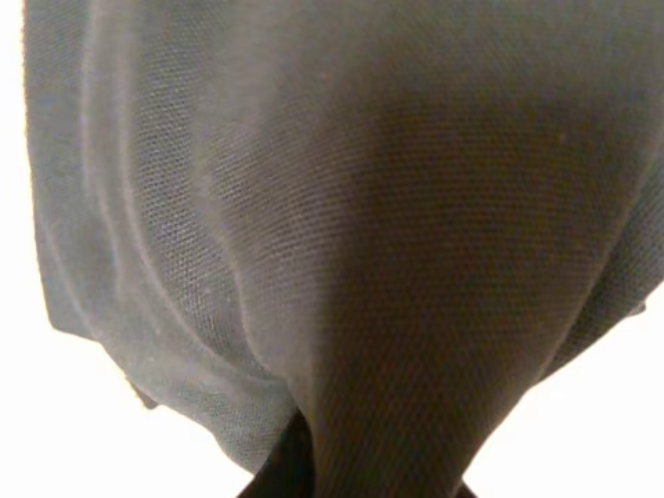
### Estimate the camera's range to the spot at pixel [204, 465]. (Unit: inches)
9.2 in.

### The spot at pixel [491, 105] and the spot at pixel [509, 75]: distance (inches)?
0.3 in.

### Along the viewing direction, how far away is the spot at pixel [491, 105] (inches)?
3.0 in.

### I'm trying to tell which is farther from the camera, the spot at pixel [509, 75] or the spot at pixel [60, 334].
The spot at pixel [60, 334].

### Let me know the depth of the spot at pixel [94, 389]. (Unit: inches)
9.6 in.

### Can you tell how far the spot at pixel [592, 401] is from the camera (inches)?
6.5 in.

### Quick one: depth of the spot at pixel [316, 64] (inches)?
3.4 in.

